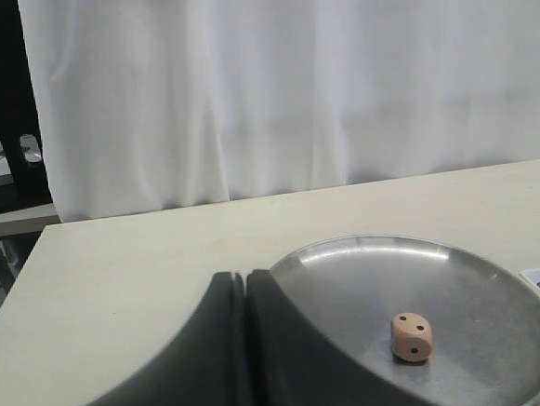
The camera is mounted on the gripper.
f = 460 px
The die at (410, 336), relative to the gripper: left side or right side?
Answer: The answer is right.
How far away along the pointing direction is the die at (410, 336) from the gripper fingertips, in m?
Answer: The die at (410, 336): 0.209 m.
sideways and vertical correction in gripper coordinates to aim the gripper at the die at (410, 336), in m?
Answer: The gripper should go 0.135 m right and 0.159 m down.
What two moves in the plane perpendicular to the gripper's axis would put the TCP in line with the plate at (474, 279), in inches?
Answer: Move 9.2 in right and 6.5 in down.
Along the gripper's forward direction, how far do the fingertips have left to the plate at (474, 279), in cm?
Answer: 30.9 cm or so.
